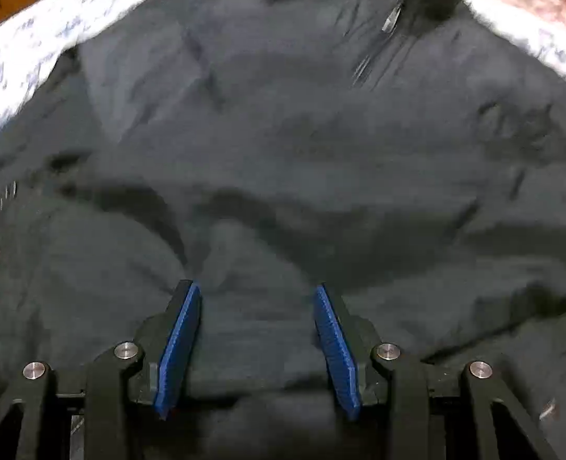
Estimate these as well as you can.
**What's the depth of the surface at (x=14, y=247) in this frame?**
13.3 cm.

**What depth would a depth sensor at the camera report for the surface at (x=447, y=204)?**
14.6 cm.

**For this image, determine the depth of the surface at (x=109, y=160).**
15.9 cm.

